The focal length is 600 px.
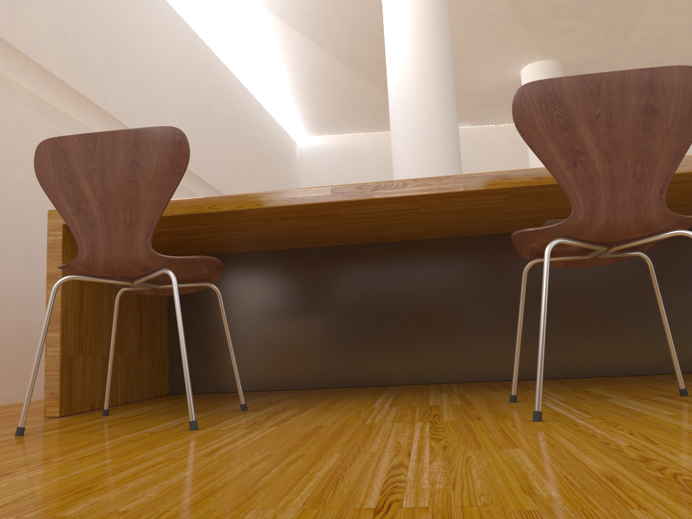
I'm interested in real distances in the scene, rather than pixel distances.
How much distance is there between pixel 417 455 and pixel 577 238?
2.09 ft

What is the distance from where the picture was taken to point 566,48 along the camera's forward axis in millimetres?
6042

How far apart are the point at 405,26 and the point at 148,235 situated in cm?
281

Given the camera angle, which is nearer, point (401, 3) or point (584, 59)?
point (401, 3)

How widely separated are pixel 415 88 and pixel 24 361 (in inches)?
100

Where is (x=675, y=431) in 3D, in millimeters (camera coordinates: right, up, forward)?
(532, -278, 967)

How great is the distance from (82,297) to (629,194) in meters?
1.55

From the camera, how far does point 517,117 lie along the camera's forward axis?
1255 mm

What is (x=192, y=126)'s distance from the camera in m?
4.44

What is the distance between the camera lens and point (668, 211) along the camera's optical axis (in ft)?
3.97

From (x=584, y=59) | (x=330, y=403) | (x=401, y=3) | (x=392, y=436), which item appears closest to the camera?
(x=392, y=436)

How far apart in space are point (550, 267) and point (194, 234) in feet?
4.31

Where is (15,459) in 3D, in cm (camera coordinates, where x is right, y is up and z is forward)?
(-56, -34, 102)

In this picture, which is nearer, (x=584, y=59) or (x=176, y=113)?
(x=176, y=113)

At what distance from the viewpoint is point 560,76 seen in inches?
247

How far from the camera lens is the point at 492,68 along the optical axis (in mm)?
6419

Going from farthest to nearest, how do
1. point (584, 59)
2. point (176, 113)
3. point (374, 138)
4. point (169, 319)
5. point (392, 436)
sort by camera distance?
point (374, 138) > point (584, 59) > point (176, 113) > point (169, 319) > point (392, 436)

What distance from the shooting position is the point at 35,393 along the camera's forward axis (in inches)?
97.9

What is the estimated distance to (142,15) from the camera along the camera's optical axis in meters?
3.74

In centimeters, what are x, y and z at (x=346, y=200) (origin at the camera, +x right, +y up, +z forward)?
(0, 16, 167)

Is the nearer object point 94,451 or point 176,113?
point 94,451

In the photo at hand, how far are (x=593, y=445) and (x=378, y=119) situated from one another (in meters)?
7.16

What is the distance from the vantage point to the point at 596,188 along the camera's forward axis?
1.23 meters
